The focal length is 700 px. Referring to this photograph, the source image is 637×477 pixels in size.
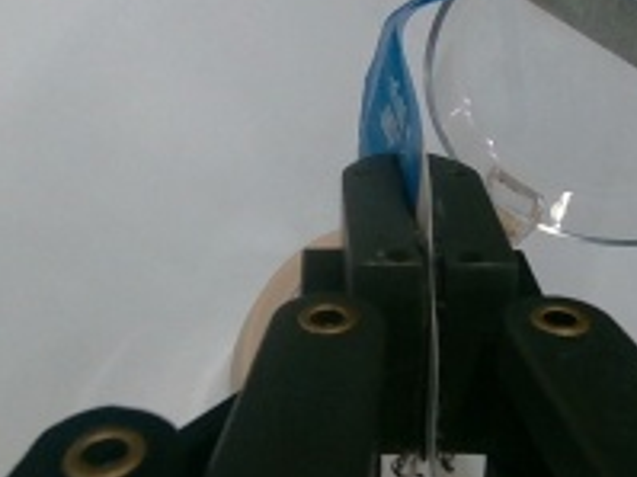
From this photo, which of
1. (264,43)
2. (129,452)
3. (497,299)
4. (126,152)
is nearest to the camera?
(129,452)

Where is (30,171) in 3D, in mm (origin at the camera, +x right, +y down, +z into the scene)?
(-104, -24, 258)

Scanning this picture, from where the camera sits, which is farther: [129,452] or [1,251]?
[1,251]

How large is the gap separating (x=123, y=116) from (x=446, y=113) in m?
0.157

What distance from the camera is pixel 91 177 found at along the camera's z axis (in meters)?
0.263

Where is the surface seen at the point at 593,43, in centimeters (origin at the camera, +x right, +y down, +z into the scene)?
(6.1, -4.3, 14.9)

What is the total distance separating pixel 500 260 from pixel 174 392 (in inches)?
6.88

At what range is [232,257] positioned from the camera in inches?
10.38

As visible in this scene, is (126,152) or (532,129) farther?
(126,152)

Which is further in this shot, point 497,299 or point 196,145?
point 196,145

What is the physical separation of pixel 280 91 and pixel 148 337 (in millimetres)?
121

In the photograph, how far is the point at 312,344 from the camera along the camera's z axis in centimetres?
7.5

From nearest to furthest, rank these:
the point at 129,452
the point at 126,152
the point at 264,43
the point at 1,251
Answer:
the point at 129,452
the point at 1,251
the point at 126,152
the point at 264,43

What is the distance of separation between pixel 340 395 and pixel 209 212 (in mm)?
208

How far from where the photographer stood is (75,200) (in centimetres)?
25.8

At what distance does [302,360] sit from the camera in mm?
72

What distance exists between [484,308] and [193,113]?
0.220 metres

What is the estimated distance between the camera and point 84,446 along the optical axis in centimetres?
6.4

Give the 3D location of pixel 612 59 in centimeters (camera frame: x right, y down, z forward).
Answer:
(6.5, -4.0, 14.9)

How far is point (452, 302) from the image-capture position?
0.284ft

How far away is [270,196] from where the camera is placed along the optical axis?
0.911 feet

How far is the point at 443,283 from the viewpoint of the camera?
8.7 centimetres
